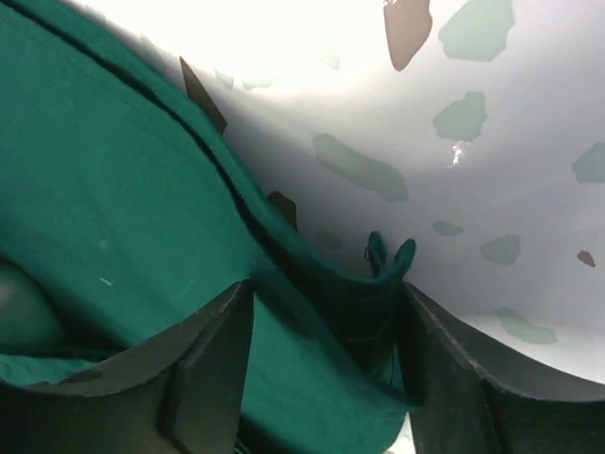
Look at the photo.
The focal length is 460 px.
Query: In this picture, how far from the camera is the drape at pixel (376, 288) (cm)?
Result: 14.4 cm
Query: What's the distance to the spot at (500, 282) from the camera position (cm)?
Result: 13.0 cm
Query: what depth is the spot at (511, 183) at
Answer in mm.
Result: 113 mm
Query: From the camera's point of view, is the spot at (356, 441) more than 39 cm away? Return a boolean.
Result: False
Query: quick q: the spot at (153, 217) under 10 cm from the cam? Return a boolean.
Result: False
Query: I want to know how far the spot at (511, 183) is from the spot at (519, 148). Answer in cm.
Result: 1.0 cm
